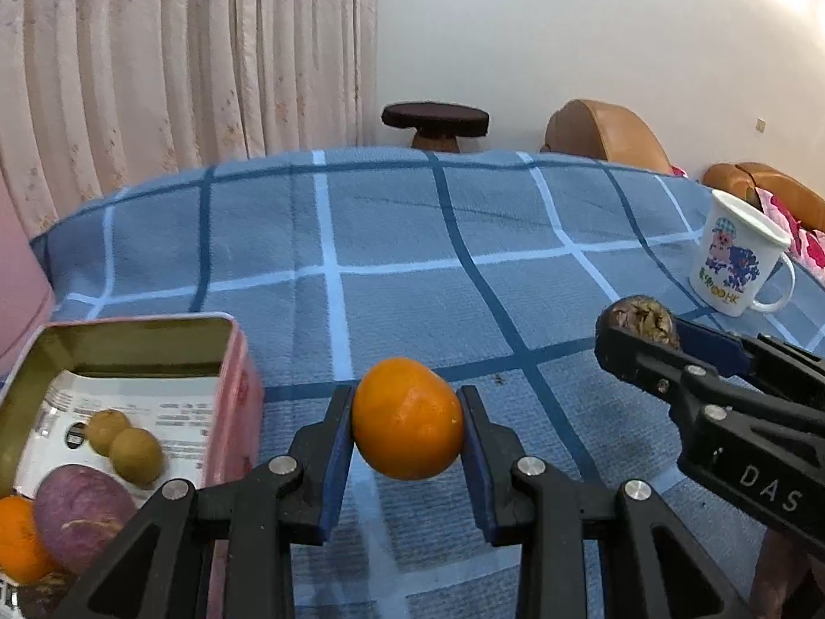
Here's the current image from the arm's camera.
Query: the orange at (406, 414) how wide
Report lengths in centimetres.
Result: 3.2 centimetres
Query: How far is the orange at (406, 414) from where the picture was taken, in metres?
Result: Around 0.097 metres.
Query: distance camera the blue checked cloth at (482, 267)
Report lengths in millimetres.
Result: Around 280 millimetres.
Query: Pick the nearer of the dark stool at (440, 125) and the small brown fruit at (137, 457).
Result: Should be the small brown fruit.
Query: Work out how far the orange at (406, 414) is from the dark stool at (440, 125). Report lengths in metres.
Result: That's roughly 1.993 metres.
